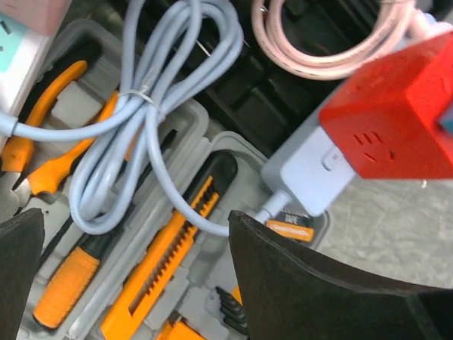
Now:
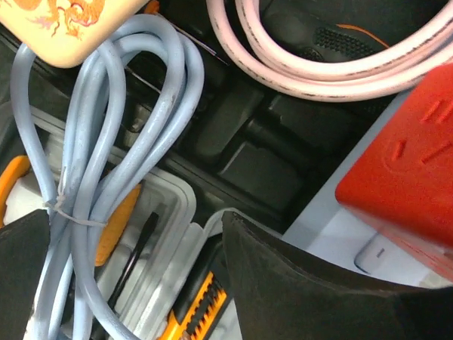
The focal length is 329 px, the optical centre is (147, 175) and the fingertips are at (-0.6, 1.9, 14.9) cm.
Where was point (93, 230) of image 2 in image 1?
[159, 116]
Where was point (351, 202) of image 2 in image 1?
[328, 117]
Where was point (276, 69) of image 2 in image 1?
[283, 52]
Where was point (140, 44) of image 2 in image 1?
[210, 10]
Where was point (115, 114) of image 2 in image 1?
[190, 43]
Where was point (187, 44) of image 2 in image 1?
[237, 19]
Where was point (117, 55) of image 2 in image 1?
[199, 8]
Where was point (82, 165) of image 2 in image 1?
[159, 71]
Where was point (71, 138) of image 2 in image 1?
[152, 51]
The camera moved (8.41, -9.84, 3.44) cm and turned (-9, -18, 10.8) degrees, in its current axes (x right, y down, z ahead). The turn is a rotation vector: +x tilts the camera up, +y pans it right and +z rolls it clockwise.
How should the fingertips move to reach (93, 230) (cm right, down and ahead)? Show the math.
Match in image 1: (159, 116)
Lens distortion: small
Without the rotation = (159, 116) rotated by (9, 18, -10.8) degrees = (252, 43)
Shift in y = 43 − 230 = -187 px
Pixels from centre = 43 − 175 = -132 px
Depth = (focal length × move down − pixels from centre × move ahead) / shift = (329 × (-9.84) − (-132) × 3.44) / (-187) = (-3237.36 − (-454.08)) / (-187) = -2783.28 / (-187) = 14.9 cm
Right of the camera = (x − centre x) × depth / focal length = (93 − 147) × 14.9 / 329 = -2.4 cm
Down from the camera = (y − centre y) × depth / focal length = (230 − 175) × 14.9 / 329 = 2.5 cm
From the fingertips = (right, down, depth) − fingertips = (-2.4, 2.5, 14.9) − (-0.6, 1.9, 14.9) = (-1.8, 0.6, 0.0) cm
Is that point where the fingertips would close? yes
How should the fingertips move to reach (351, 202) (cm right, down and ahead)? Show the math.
Match in image 1: (328, 117)
Lens distortion: small
Without the rotation = (328, 117) rotated by (9, 18, -10.8) degrees = (488, -21)
Shift in y = -21 − 202 = -223 px
Pixels from centre = -21 − 175 = -196 px
Depth = (focal length × move down − pixels from centre × move ahead) / shift = (329 × (-9.84) − (-196) × 3.44) / (-223) = (-3237.36 − (-674.24)) / (-223) = -2563.12 / (-223) = 11.5 cm
Right of the camera = (x − centre x) × depth / focal length = (351 − 147) × 11.5 / 329 = 7.1 cm
Down from the camera = (y − centre y) × depth / focal length = (202 − 175) × 11.5 / 329 = 0.9 cm
From the fingertips = (right, down, depth) − fingertips = (7.1, 0.9, 11.5) − (-0.6, 1.9, 14.9) = (7.7, -1.0, -3.4) cm
Is that point where the fingertips would close? no
